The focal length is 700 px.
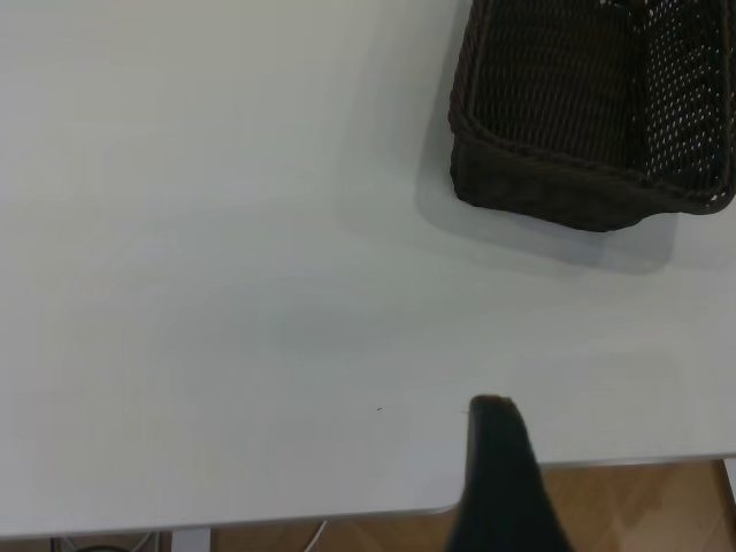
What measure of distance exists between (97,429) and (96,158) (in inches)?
8.35

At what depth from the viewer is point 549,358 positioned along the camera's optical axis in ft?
1.663

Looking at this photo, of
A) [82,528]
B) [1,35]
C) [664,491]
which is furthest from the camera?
[664,491]

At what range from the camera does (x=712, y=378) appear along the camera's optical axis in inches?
20.15

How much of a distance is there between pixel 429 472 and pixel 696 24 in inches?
15.61

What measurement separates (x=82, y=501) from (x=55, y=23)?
39.8 cm

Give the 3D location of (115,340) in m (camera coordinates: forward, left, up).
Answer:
(0.483, 0.177, -0.039)

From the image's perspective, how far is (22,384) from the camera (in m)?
0.465

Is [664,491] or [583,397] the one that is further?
[664,491]

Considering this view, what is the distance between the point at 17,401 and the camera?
46.0cm

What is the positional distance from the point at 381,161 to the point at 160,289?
0.652ft

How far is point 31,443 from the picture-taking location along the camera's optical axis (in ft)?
1.475

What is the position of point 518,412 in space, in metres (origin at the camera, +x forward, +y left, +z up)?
(0.483, -0.097, -0.088)

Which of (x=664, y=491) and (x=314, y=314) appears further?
(x=664, y=491)

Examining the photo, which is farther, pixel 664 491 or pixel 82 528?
pixel 664 491

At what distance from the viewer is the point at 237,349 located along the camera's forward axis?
19.24 inches

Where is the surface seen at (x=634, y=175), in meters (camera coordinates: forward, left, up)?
(0.456, -0.166, 0.070)

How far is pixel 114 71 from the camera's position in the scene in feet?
1.906

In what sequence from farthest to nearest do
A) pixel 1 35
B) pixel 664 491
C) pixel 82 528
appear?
1. pixel 664 491
2. pixel 1 35
3. pixel 82 528

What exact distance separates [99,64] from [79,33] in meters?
0.038

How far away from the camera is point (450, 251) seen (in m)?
0.538

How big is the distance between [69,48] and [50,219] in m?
0.163

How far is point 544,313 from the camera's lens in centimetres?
52.2
